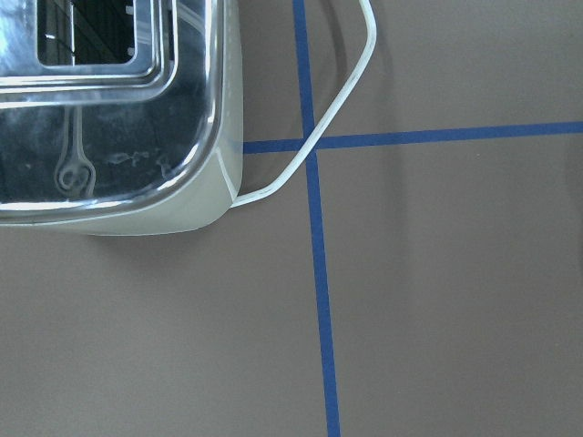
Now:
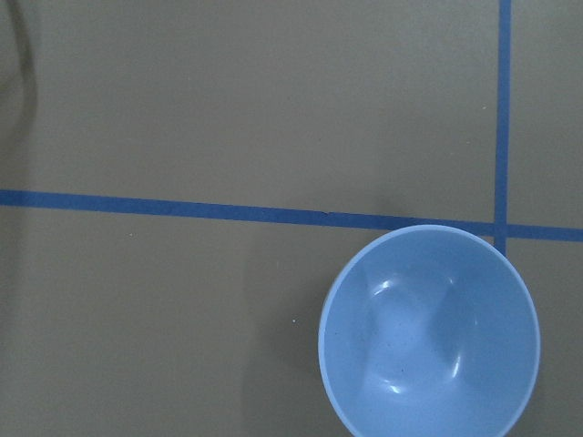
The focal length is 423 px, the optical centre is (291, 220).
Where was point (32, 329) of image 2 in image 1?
[417, 235]
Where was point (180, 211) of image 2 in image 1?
[507, 133]
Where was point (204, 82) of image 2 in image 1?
[505, 32]
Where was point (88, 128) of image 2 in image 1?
[430, 80]
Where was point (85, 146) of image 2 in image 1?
[430, 93]
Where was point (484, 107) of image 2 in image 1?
out of view
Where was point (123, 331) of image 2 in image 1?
[482, 229]
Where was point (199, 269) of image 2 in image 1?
[528, 176]
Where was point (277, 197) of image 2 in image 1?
[575, 112]
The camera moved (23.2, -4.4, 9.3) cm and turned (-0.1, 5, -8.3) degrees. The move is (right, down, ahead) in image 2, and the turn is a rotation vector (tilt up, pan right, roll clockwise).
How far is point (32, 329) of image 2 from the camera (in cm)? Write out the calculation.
Match in image 1: (417, 235)
Lens distortion: small
With the camera's turn undone = (417, 235) rotated by (0.1, -5, 8.3) degrees = (375, 249)
Shift in x = 375 − 32 = 343 px
Pixels from centre = 375 − 291 = 84 px
Depth = (focal length × move right − pixels from centre × move ahead) / shift = (423 × 23.2 − 84 × 9.3) / 343 = (9813.6 − 781.2) / 343 = 9032.4 / 343 = 26.3 cm
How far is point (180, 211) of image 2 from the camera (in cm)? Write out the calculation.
Match in image 1: (507, 133)
Lens distortion: small
With the camera's turn undone = (507, 133) rotated by (0.1, -5, 8.3) degrees = (472, 164)
Shift in x = 472 − 180 = 292 px
Pixels from centre = 472 − 291 = 181 px
Depth = (focal length × move right − pixels from centre × move ahead) / shift = (423 × 23.2 − 181 × 9.3) / 292 = (9813.6 − 1683.3) / 292 = 8130.3 / 292 = 27.8 cm
